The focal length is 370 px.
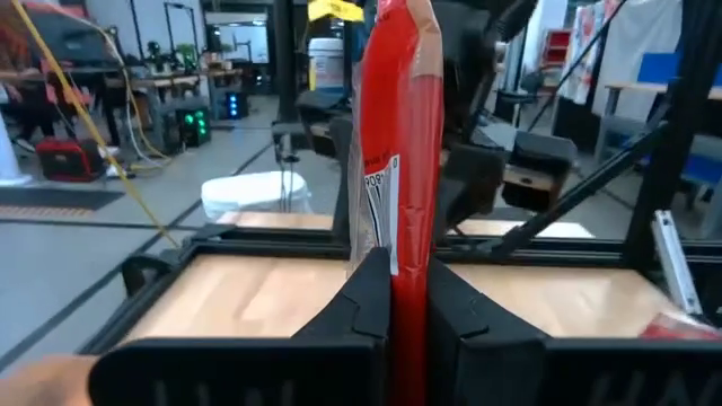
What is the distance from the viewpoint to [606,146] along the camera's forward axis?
302.6 centimetres

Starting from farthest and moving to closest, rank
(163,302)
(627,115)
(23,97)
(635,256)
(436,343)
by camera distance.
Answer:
1. (23,97)
2. (627,115)
3. (635,256)
4. (163,302)
5. (436,343)

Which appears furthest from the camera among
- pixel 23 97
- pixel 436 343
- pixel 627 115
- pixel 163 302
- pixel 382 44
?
pixel 23 97

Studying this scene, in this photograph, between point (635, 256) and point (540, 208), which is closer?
point (540, 208)

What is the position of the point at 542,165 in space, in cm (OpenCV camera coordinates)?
(10.3, -2.4, 21.0)

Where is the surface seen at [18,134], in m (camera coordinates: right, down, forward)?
(-3.335, -0.695, 3.491)

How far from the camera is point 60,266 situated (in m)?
2.121

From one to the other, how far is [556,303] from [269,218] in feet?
1.707

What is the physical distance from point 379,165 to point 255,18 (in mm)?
5541

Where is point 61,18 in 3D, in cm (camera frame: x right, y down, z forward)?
(-283.4, -176.3, 338.9)

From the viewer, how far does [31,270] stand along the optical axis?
2.090 metres

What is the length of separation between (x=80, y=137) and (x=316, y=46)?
3591 mm

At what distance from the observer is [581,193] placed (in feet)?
1.785

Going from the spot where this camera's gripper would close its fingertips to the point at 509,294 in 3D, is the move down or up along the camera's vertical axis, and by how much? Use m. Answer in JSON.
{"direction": "down", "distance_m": 0.107}

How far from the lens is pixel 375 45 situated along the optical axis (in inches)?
4.20

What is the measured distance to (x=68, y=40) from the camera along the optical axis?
11.228ft

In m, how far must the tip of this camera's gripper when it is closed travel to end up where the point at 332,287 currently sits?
0.435

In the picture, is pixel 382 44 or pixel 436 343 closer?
pixel 436 343

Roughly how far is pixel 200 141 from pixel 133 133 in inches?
31.59

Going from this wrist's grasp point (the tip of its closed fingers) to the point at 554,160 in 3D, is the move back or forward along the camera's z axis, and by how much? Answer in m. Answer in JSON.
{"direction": "forward", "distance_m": 0.093}

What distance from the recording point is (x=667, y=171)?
1.718 feet

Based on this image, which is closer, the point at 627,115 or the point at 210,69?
the point at 627,115

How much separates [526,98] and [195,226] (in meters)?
4.020

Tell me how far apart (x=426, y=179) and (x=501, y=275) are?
530 millimetres

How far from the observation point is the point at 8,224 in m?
2.588

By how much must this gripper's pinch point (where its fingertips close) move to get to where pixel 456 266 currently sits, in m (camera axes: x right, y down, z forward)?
(0.138, 0.077, 0.477)

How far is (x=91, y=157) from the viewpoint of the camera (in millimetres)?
3386
